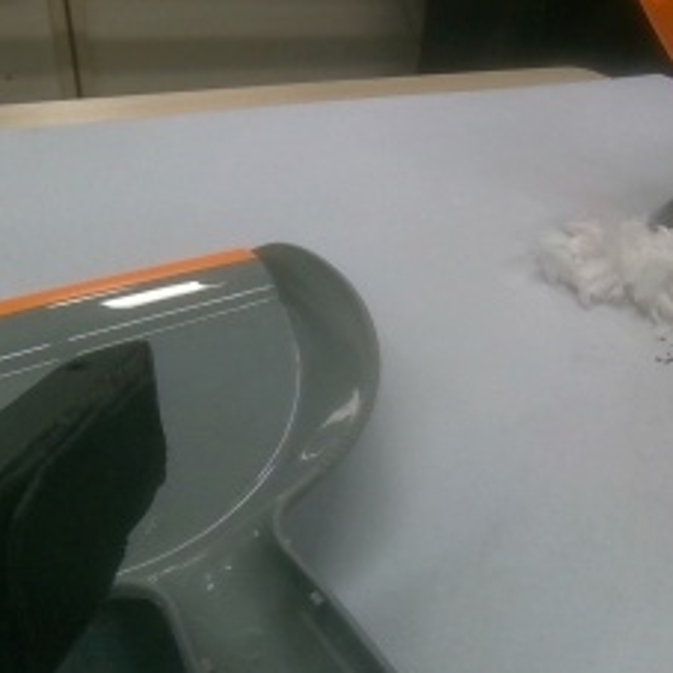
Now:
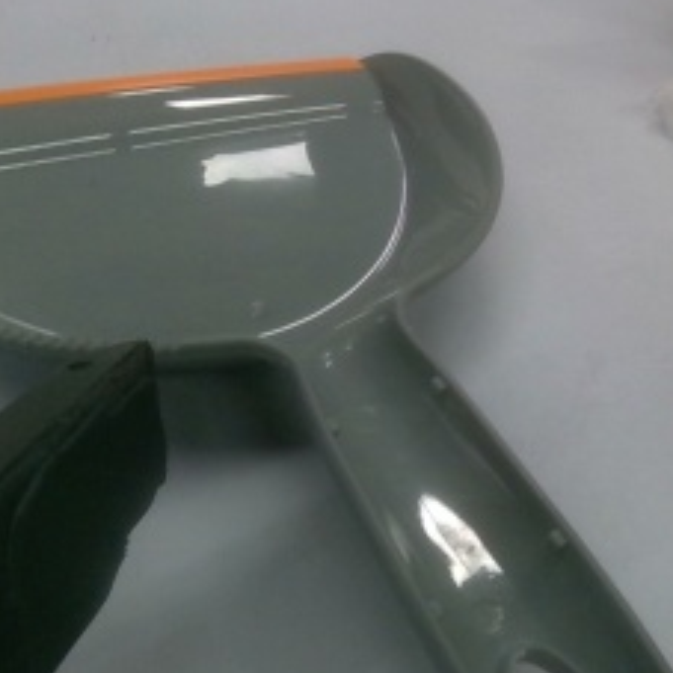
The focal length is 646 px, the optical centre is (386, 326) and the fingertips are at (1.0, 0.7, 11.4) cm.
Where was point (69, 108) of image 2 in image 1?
out of view
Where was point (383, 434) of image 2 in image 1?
[269, 657]
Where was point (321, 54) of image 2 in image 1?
[217, 250]
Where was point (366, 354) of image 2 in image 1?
[246, 571]
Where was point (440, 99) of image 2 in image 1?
[324, 280]
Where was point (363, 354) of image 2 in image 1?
[243, 571]
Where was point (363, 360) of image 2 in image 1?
[244, 577]
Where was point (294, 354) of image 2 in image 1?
[167, 588]
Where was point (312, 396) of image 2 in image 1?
[183, 637]
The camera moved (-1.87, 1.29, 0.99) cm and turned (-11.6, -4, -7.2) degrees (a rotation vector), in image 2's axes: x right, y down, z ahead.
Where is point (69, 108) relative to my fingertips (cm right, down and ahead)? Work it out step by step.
In image 1: out of view, so can't triangulate
Estimated depth ≈ 20.2 cm
Right of the camera = (x - centre x) * depth / focal length = (69 - 386) * 20.2 / 646 = -9.9 cm
Down from the camera = (y - centre y) * depth / focal length = (108 - 326) * 20.2 / 646 = -6.8 cm
From the fingertips = (right, down, depth) - fingertips = (-9.9, -6.8, 20.2) - (1.0, 0.7, 11.4) = (-10.9, -7.5, 8.8) cm
Between the fingers? no
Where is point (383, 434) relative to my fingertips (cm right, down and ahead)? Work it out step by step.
In image 1: (269, 657)
Lens distortion: small
Without the rotation = (269, 657) rotated by (11.6, 4, 7.2) degrees = (293, 490)
Parallax in x = 293 - 383 = -90 px
Pixels from centre = 293 - 386 = -93 px
Depth = (focal length * move right - pixels from centre * move ahead) / parallax = (646 * (-1.87) - (-93) * 0.99) / (-90) = (-1208.02 - (-92.07)) / (-90) = -1115.95 / (-90) = 12.4 cm
Right of the camera = (x - centre x) * depth / focal length = (383 - 386) * 12.4 / 646 = -0.1 cm
Down from the camera = (y - centre y) * depth / focal length = (434 - 326) * 12.4 / 646 = 2.1 cm
From the fingertips = (right, down, depth) - fingertips = (-0.1, 2.1, 12.4) - (1.0, 0.7, 11.4) = (-1.1, 1.4, 1.0) cm
Between the fingers? maybe
